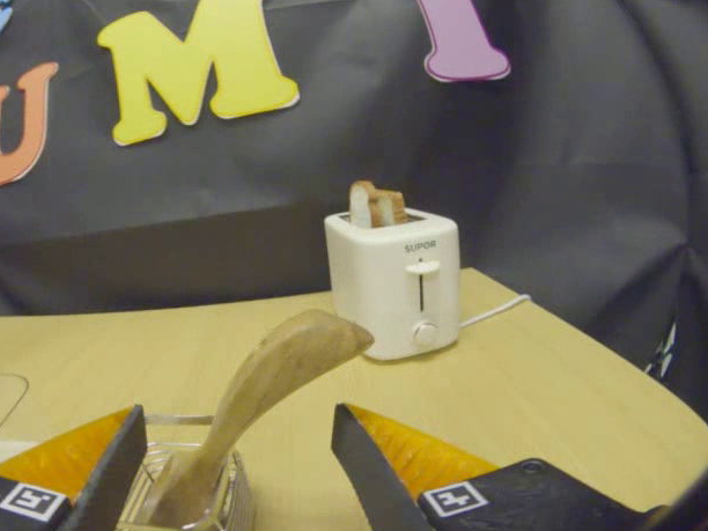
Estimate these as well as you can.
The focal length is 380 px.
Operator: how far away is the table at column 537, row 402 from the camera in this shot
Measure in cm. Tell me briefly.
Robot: About 32.3cm from the camera.
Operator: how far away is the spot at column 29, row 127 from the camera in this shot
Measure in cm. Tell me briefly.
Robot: About 55.2cm from the camera.
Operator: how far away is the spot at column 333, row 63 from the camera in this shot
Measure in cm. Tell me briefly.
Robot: About 53.2cm from the camera.
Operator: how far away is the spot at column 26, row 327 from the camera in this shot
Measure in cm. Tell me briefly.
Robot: About 53.7cm from the camera.
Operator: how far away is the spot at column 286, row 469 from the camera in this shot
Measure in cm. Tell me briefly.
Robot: About 25.9cm from the camera.
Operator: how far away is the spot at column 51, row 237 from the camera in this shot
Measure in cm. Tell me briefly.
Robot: About 60.4cm from the camera.
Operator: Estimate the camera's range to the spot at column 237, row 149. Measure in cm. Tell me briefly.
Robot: Depth: 57.6cm.
